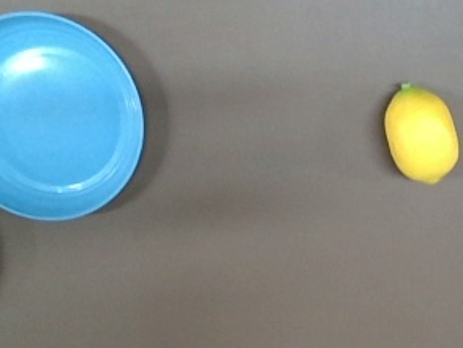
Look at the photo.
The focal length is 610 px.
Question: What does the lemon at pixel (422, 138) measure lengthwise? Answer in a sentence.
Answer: Taking its longest dimension, the lemon at pixel (422, 138) measures about 9.1 cm.

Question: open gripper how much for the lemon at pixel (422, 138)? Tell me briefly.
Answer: The lemon at pixel (422, 138) has a width of 6.0 cm.

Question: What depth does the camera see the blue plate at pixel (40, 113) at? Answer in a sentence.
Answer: The photo places the blue plate at pixel (40, 113) at a depth of 59.4 cm.

